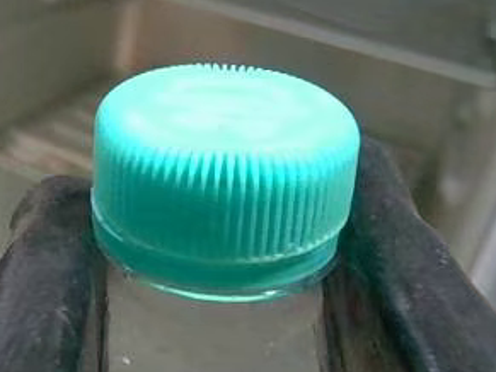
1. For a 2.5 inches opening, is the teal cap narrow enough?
yep
